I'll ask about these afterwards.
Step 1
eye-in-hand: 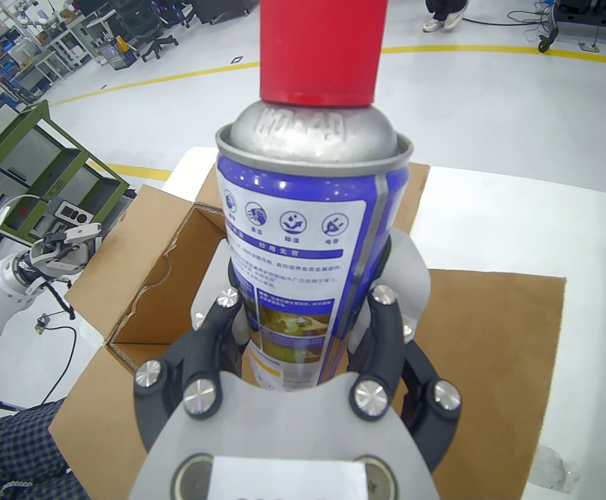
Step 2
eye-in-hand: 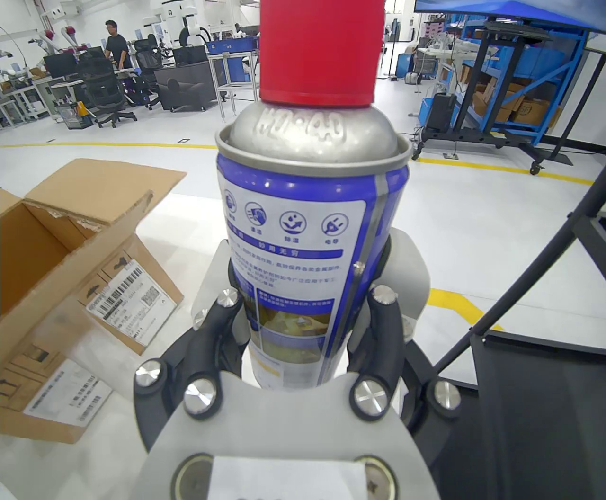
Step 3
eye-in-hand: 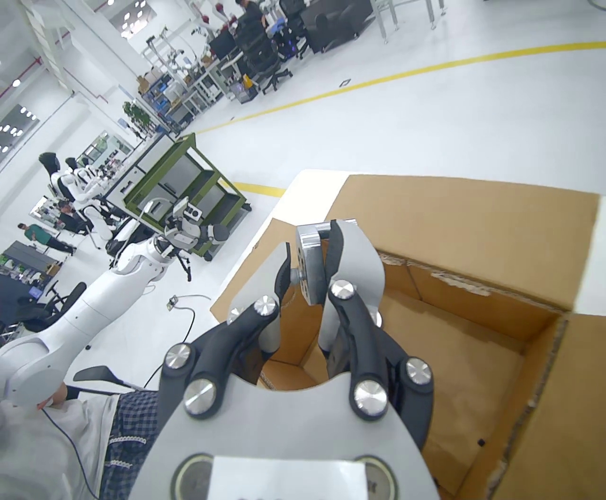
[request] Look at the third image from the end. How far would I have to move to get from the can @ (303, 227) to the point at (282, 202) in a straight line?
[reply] 0.9 cm
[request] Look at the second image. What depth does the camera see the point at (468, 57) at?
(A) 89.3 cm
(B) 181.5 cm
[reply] (B)
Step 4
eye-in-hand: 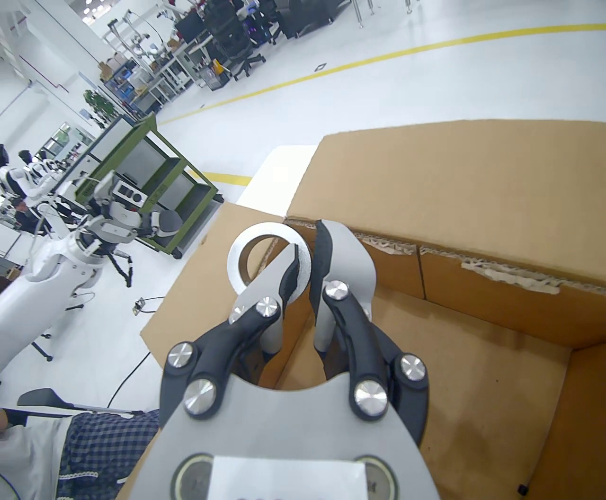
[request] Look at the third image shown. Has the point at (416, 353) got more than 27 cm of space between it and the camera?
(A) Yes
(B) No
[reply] (A)
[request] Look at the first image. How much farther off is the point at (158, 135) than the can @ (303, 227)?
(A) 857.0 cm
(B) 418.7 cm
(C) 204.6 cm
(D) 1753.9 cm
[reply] (C)
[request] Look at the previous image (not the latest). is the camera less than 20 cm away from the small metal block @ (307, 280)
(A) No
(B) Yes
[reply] (B)
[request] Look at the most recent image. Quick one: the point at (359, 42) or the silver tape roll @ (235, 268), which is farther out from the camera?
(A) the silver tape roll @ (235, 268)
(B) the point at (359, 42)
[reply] (B)
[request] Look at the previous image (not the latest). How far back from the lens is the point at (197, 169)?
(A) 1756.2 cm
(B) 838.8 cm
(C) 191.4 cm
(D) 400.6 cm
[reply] (C)
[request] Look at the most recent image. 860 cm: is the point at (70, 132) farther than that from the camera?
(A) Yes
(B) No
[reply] (B)
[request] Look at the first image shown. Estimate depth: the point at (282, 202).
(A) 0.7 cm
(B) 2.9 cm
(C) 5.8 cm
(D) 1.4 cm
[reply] (C)
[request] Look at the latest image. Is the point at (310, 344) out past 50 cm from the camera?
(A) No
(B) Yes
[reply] (A)
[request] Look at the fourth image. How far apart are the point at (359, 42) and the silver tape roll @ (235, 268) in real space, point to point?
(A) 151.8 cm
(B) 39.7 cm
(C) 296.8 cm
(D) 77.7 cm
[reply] (C)
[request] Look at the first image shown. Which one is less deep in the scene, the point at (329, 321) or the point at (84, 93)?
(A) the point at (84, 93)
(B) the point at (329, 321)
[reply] (B)
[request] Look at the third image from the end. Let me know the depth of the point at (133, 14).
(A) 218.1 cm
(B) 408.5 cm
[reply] (B)
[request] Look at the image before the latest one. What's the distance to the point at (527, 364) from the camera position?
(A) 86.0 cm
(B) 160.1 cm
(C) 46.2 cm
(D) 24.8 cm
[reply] (D)
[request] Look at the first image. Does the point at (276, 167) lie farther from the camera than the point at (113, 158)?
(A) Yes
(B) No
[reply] (B)
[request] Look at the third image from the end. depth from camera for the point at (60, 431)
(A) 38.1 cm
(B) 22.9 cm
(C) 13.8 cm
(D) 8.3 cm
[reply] (B)
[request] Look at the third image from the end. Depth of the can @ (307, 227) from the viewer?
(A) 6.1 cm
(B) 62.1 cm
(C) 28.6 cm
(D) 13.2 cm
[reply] (A)
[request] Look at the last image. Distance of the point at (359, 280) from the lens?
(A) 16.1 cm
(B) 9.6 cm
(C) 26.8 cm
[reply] (B)
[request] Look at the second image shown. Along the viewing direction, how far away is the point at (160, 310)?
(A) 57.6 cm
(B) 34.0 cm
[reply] (B)
